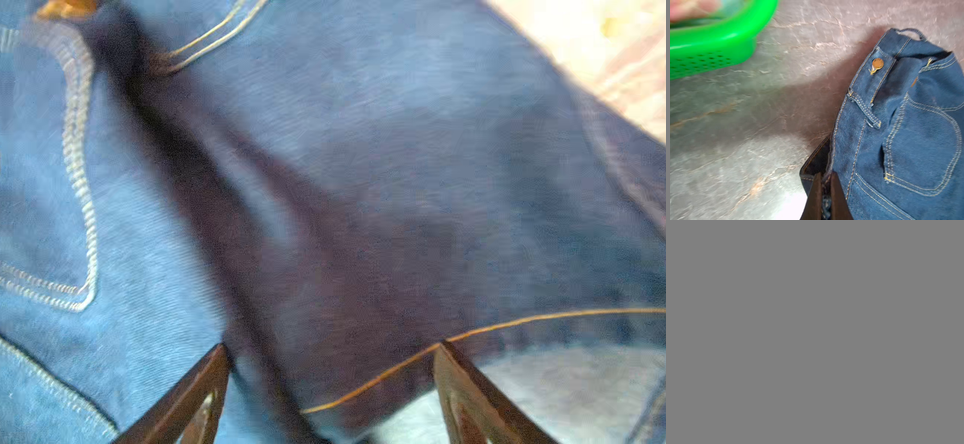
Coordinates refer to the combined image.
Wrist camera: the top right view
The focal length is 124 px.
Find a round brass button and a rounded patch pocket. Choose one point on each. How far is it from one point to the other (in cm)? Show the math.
Round brass button: pixel (877, 63), depth ≈ 20.0 cm
Rounded patch pocket: pixel (921, 144), depth ≈ 18.8 cm
Difference in the image plane ≈ 13.5 cm
Depth difference = 20.0 − 18.8 = 1.2 cm
Straight-line distance = √(difference in the image plane² + depth difference²) = √(13.5² + 1.2²) = 13.6 cm
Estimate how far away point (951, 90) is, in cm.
22.8
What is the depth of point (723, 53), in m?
0.12
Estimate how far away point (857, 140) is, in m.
0.15
